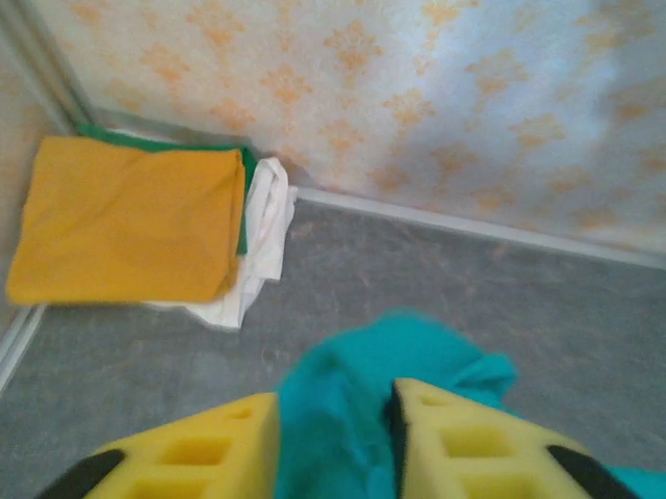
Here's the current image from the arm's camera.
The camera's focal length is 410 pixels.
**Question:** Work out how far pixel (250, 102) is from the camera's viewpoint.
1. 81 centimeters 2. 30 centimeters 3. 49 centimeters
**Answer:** 3

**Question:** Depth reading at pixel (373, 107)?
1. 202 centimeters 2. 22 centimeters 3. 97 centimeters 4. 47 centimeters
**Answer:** 4

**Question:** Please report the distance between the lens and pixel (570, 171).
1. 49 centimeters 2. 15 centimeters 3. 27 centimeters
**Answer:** 1

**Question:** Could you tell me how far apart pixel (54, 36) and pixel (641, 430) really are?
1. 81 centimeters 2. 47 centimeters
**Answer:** 1

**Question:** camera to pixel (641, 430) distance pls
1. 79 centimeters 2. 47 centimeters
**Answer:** 2

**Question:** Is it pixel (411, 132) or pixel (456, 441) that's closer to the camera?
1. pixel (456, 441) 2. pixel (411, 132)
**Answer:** 1

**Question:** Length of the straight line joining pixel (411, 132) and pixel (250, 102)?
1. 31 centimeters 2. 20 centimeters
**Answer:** 2

